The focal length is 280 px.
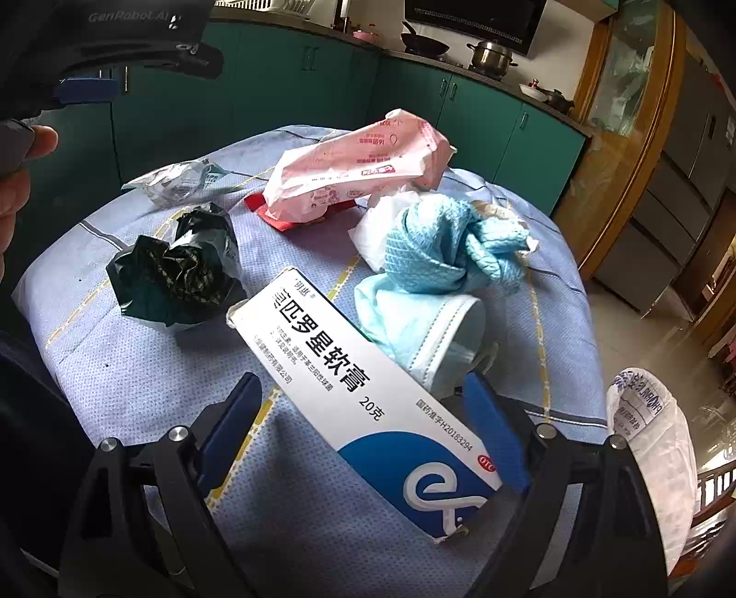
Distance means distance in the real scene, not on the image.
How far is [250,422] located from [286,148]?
1.213 ft

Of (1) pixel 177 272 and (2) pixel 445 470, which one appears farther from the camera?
(1) pixel 177 272

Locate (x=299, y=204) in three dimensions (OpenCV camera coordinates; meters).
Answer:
(-0.042, -0.061, 0.174)

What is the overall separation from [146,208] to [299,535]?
11.13 inches

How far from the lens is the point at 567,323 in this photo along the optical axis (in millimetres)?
205

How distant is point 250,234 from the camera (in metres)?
0.201

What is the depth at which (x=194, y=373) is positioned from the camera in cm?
11.9

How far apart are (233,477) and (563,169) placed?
1.803 m

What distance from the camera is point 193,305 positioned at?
121 mm

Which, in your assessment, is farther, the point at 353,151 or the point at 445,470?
the point at 353,151

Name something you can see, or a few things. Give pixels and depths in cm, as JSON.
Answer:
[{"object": "white-and-blue ointment box", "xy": [364, 391], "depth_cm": 9.7}]

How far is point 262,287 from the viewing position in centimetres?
16.7

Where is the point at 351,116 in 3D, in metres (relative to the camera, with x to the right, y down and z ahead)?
(-0.068, -0.956, 1.267)

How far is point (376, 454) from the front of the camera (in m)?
0.087

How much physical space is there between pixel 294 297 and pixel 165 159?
2.137 ft

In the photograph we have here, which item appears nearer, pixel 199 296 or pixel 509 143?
pixel 199 296

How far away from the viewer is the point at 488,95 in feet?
3.680

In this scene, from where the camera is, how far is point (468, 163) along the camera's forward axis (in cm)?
141.9
